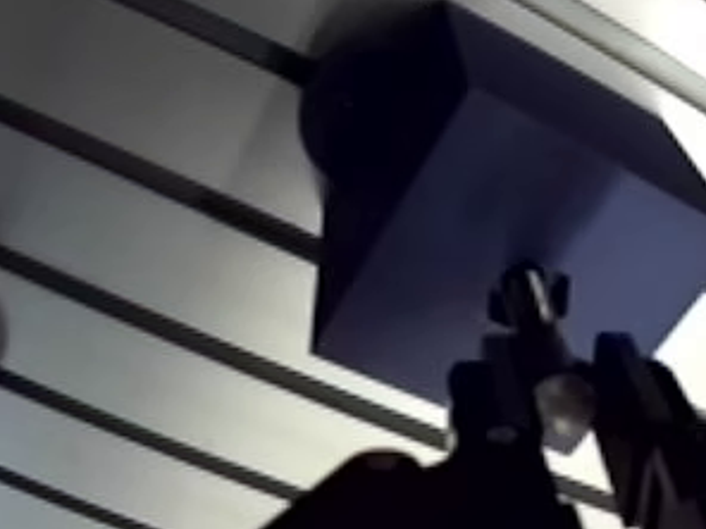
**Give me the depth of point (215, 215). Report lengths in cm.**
27.7 cm

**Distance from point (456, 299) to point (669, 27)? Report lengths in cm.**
10.5 cm

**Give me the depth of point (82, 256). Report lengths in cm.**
28.3 cm

